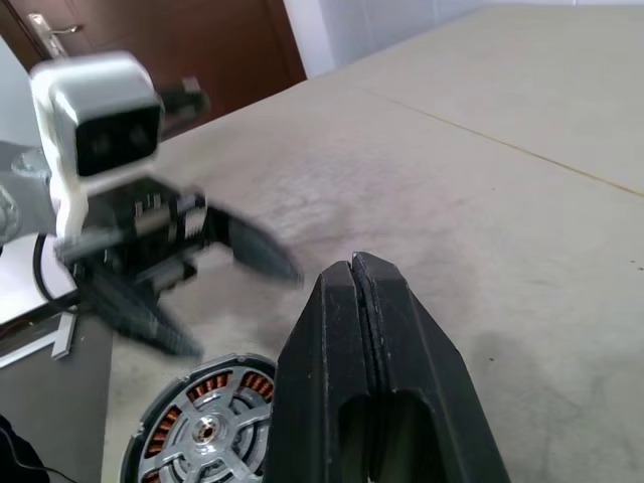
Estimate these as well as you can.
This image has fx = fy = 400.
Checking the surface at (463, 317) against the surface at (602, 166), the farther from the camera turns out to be the surface at (602, 166).
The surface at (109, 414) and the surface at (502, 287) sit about 271 mm from each other.
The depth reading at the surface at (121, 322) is 160 mm.
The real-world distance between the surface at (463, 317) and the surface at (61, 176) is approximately 226 mm.
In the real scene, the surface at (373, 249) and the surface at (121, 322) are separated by 200 mm, point to point.
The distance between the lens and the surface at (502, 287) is 249 mm.
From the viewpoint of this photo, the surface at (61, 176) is 184 mm away.
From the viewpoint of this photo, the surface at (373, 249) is 315 mm away.
